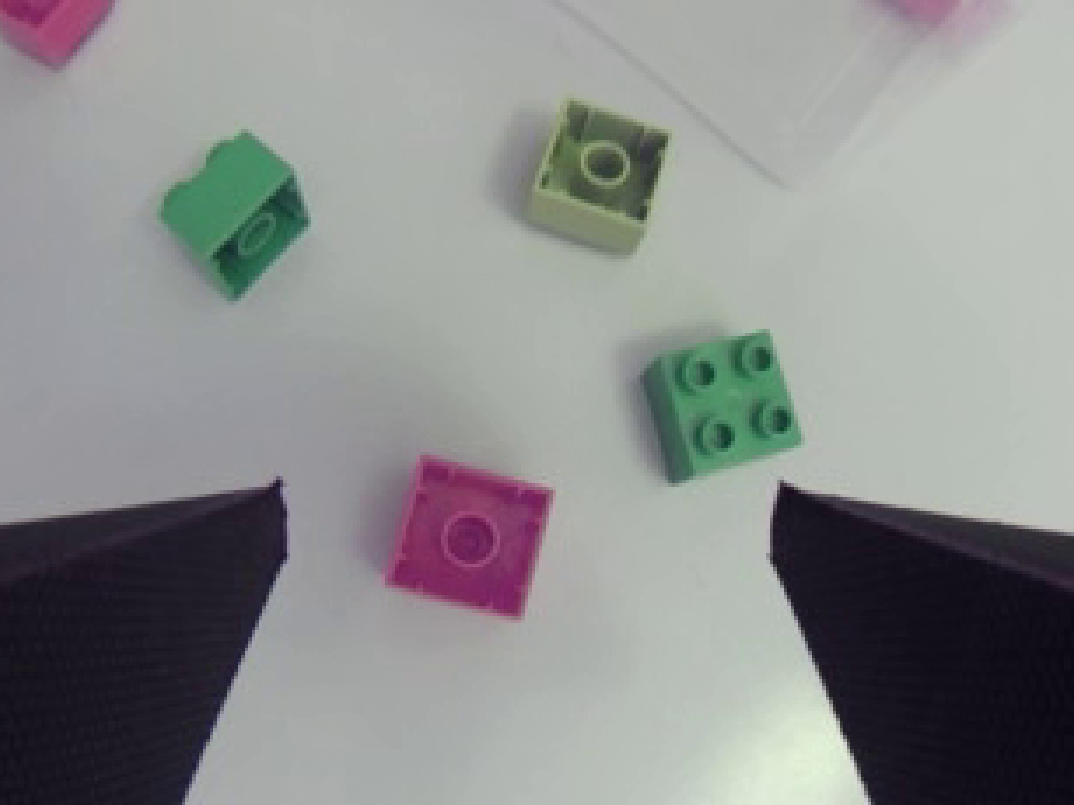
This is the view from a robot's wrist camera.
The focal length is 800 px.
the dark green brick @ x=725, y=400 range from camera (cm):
19.3
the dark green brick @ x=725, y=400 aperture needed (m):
0.034
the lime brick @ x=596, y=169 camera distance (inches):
8.4
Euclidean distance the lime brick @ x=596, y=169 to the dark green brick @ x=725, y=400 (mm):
71
